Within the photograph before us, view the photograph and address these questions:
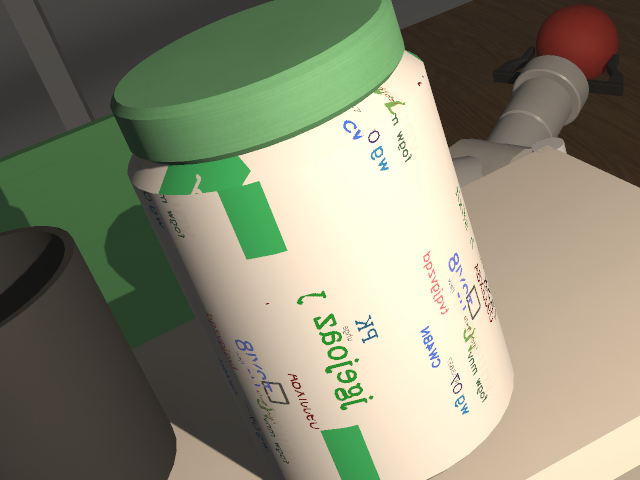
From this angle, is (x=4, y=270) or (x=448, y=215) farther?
(x=4, y=270)

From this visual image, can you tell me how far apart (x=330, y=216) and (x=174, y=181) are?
0.124ft

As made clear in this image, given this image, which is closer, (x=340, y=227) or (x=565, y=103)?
(x=340, y=227)

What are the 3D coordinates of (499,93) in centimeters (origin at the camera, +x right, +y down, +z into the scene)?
(73.1, -59.7, 380.9)

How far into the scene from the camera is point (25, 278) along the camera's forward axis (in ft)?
1.034

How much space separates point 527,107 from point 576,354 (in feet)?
2.055

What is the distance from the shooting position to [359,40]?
210mm

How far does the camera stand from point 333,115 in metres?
0.210

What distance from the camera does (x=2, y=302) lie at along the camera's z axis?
319 mm

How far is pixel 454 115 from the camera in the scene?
376.7 centimetres

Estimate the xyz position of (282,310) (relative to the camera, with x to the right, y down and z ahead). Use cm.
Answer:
(-0.9, 1.7, 22.6)

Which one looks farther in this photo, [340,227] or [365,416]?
[365,416]

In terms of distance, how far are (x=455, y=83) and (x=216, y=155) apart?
395.8cm

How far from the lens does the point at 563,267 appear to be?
1.071 feet

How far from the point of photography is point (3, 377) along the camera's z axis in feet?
0.824

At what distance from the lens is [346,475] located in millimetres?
251

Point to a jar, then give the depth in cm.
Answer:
(320, 237), 21.6 cm

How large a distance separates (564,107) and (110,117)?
0.578 metres
